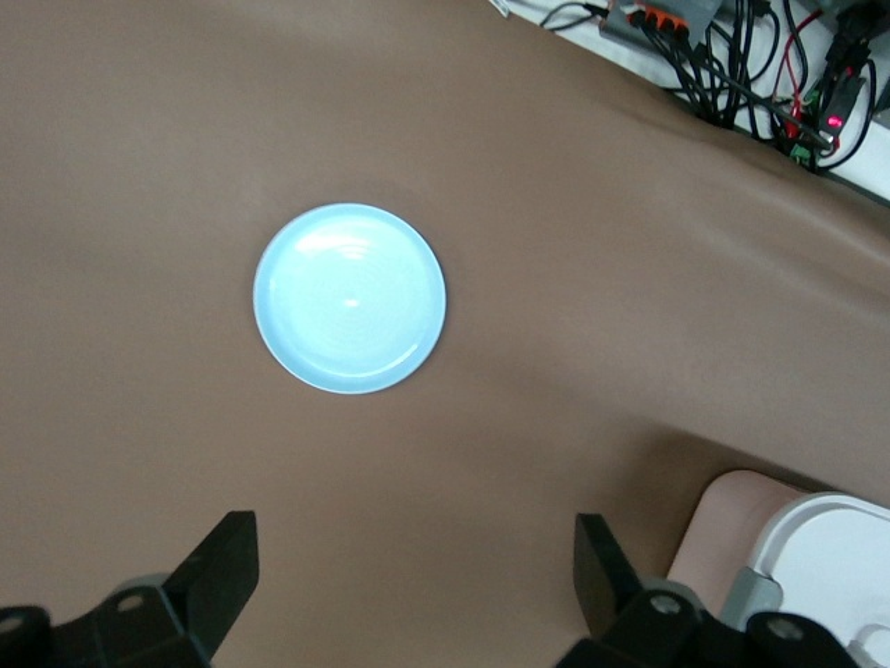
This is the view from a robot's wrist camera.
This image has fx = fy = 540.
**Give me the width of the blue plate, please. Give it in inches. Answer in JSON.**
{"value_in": 7}

